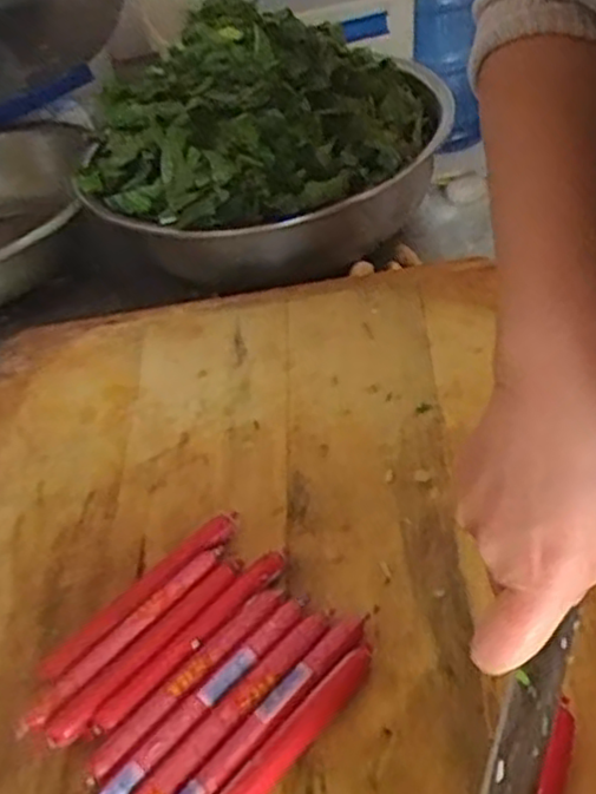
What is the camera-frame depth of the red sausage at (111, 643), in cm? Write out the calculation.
Edges: (18, 731), (222, 546)
Real size parallel to the image plane ~ 16.2 cm
Size in the image = sqrt((222 - 18)**2 + (731 - 546)**2) = 275 px
Focal length ~ 820 px
Distance from the camera = focal length * real size / size in the image = 820 * 16.2 / 275 = 48.3 cm
